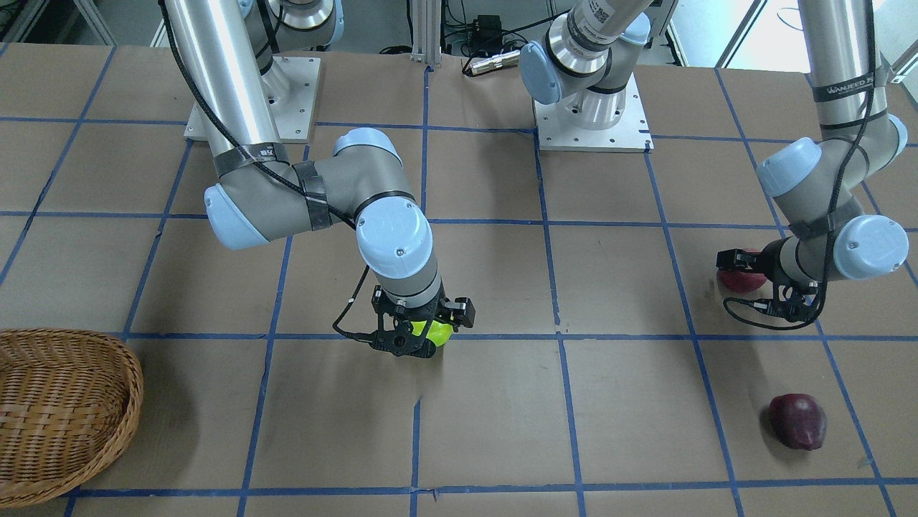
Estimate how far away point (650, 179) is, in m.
1.05
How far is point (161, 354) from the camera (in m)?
0.82
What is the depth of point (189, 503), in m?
0.71
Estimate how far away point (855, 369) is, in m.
0.86
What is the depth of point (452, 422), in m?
0.78
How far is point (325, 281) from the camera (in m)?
0.90
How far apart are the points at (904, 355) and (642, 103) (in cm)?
69.8
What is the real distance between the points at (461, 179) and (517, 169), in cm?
12.0
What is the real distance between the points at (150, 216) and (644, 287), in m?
0.94
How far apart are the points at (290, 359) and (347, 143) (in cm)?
41.1
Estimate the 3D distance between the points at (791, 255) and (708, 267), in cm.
23.7
